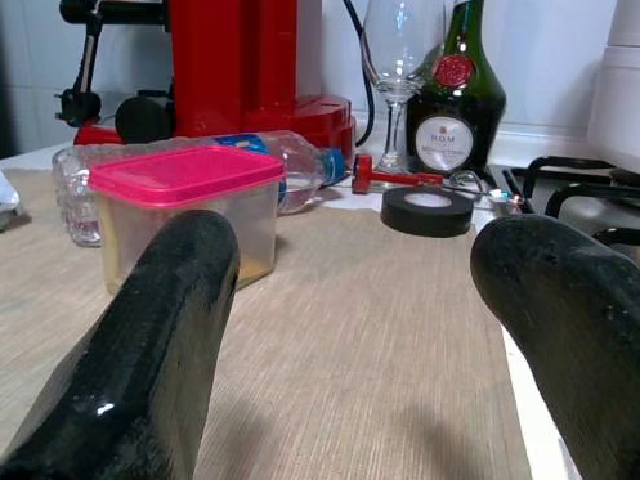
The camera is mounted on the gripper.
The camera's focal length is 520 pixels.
Weighing the spot at (256, 98) against the spot at (569, 431) for camera distance, the nearer is the spot at (569, 431).
When the spot at (130, 66) and the spot at (366, 330) are compared by camera distance, the farther is the spot at (130, 66).
Depth-wise, of the spot at (506, 169) and the spot at (197, 396), the nearer is the spot at (197, 396).
The estimated depth of the spot at (551, 225) from the camera is 3 in.
distance from the spot at (130, 66) to the spot at (551, 225) is roughly 29 in
The real-world distance between the spot at (569, 431) and the spot at (197, 396) is approximately 2 in.
